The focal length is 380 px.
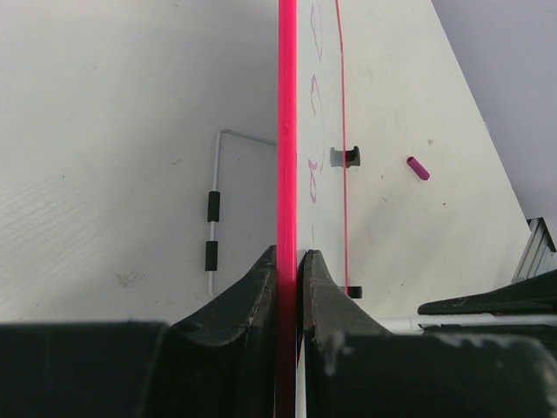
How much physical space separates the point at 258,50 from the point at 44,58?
0.190 meters

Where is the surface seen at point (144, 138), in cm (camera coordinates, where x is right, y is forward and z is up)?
(-10.7, 31.2, 5.6)

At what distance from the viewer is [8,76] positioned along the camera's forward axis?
266 mm

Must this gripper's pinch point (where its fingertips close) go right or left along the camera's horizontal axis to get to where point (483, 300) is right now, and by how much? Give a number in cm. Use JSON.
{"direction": "right", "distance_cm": 11.6}

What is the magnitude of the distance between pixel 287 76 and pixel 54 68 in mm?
239

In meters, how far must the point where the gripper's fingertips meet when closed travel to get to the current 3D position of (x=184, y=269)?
0.191

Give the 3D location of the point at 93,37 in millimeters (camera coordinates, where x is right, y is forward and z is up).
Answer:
(-141, 300, 132)

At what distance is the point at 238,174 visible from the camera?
0.357 m

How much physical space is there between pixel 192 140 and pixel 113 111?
0.065 meters

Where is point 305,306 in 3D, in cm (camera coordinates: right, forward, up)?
(0.7, 9.0, -2.3)

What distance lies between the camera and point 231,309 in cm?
8.6

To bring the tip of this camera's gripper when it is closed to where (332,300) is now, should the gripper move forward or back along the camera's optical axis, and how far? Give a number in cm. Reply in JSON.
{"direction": "back", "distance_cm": 5.8}

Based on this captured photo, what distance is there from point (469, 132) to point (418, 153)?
0.548ft

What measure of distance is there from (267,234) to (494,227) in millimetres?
480

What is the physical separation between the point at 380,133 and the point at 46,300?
399mm

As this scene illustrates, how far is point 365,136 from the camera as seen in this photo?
0.468 metres

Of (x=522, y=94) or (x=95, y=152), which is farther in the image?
(x=522, y=94)

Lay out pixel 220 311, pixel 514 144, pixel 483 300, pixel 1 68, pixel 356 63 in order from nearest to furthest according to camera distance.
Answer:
1. pixel 220 311
2. pixel 483 300
3. pixel 1 68
4. pixel 356 63
5. pixel 514 144

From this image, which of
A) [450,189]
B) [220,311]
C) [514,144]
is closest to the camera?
[220,311]

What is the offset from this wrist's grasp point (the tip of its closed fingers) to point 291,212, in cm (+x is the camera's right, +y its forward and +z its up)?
(-0.2, -3.6, 1.8)

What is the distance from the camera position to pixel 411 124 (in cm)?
52.8

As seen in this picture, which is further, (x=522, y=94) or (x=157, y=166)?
(x=522, y=94)

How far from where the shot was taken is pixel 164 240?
31.1cm

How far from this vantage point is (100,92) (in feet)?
0.976

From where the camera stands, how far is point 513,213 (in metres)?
0.686

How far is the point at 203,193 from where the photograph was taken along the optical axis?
1.098ft

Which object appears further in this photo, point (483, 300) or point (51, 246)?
point (51, 246)
